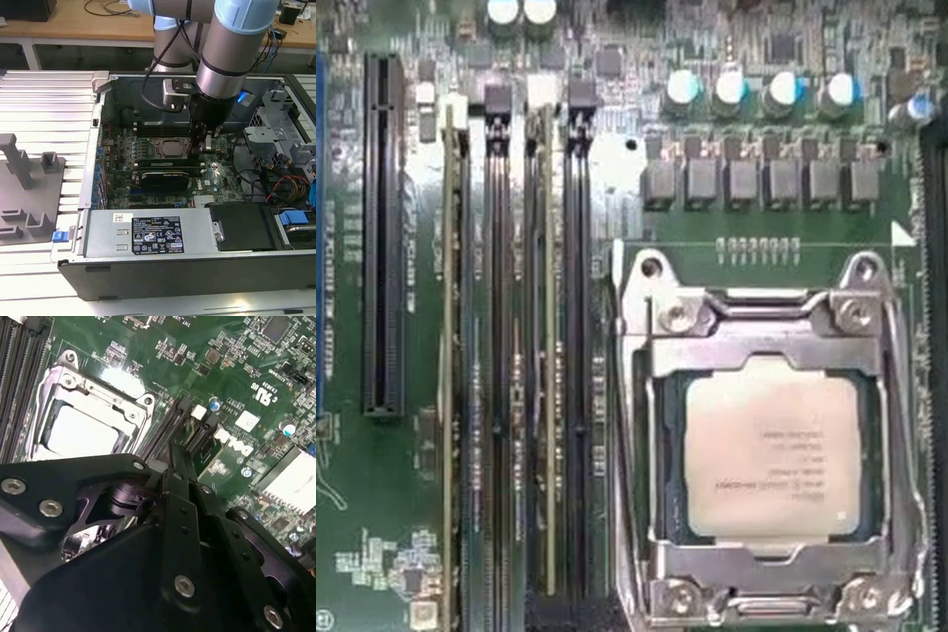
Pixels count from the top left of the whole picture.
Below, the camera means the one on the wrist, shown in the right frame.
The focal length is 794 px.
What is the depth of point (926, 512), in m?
0.200
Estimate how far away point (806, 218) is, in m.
0.204
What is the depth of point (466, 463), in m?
0.197
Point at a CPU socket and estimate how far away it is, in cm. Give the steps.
Location: (775, 441)
Edge pixels: (613, 454), (913, 454)
Size in the image = 913 − 613 = 300 px
Real size ≈ 7.5 cm
Depth = focal length × real size ÷ size in the image = 794 × 7.5 ÷ 300 = 19.9 cm
